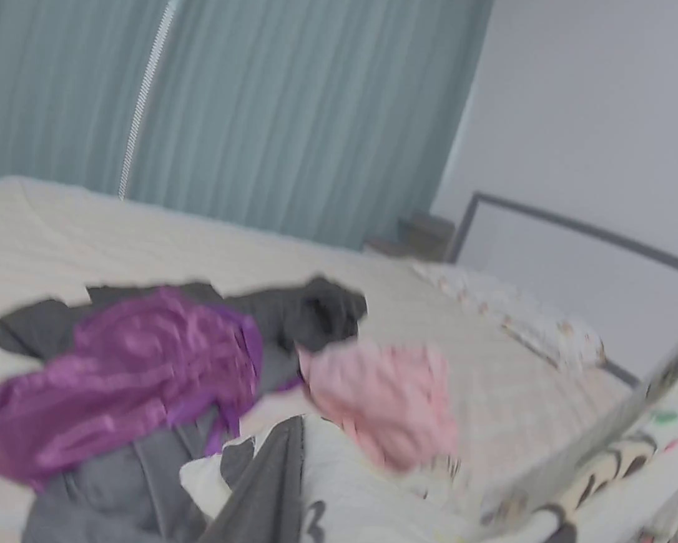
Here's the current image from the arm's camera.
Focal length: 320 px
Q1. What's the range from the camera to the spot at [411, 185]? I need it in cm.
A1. The depth is 181.2 centimeters.

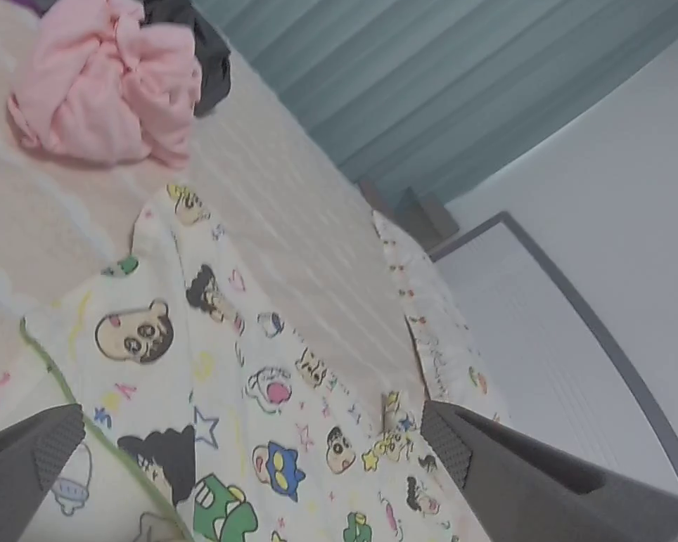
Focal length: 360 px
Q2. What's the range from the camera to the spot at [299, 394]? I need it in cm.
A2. The depth is 32.3 centimeters.

